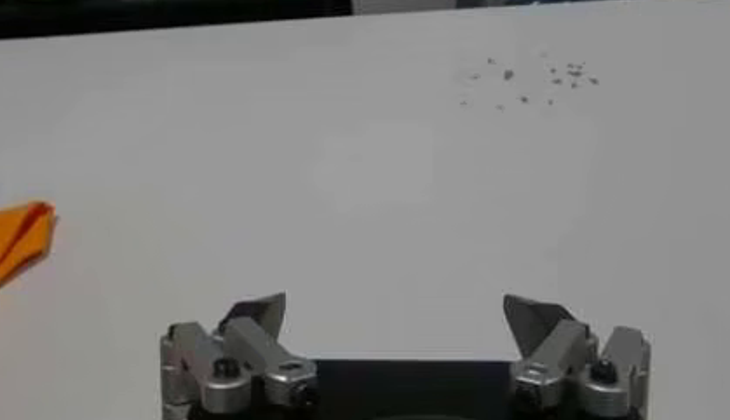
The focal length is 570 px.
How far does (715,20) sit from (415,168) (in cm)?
34.6

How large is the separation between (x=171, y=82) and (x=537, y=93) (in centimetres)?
34.6

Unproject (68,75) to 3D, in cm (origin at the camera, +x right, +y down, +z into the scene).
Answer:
(-31.6, -14.3, 59.9)

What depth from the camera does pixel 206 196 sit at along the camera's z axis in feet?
1.34

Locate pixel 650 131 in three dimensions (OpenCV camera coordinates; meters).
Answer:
(0.204, -0.056, 0.402)

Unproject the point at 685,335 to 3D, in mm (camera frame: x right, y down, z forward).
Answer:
(155, 60, 278)

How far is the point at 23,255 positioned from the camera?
0.38m

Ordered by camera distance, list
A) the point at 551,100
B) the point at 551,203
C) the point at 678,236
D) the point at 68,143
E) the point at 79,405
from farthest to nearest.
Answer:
the point at 68,143 > the point at 551,100 > the point at 551,203 > the point at 678,236 > the point at 79,405

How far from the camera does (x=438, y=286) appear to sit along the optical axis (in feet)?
1.05

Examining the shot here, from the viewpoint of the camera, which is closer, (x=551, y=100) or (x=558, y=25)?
(x=551, y=100)

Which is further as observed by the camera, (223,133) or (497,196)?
(223,133)

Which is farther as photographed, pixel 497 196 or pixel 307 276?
pixel 497 196

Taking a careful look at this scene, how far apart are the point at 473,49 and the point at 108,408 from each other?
16.43 inches

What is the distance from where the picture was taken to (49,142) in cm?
49.7

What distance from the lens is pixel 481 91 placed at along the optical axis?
0.47 metres

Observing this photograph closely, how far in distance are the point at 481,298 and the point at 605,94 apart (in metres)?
0.23

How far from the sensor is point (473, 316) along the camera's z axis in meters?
0.30

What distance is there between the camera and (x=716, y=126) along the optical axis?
1.303ft

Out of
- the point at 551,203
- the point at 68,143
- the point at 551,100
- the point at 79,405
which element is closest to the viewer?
the point at 79,405

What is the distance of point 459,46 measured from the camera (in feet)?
1.77

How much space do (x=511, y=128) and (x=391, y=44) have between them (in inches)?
7.39

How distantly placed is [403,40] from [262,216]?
27.1 cm

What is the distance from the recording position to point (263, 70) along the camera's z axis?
550 millimetres
